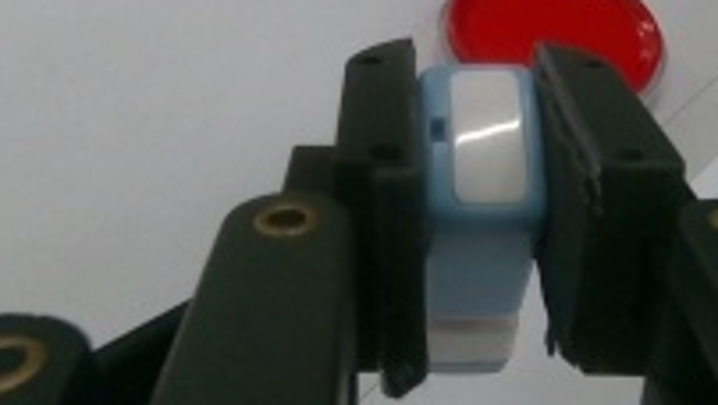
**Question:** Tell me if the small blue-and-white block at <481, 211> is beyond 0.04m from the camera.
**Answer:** Yep

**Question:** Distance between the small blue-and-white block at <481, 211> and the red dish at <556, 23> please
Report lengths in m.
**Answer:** Around 0.188m.

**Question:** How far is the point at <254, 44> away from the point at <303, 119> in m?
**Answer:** Estimated: 0.040m.

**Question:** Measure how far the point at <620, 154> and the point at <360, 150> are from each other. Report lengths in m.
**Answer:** I get 0.029m.

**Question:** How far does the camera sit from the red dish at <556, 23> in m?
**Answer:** The camera is 0.268m from the red dish at <556, 23>.

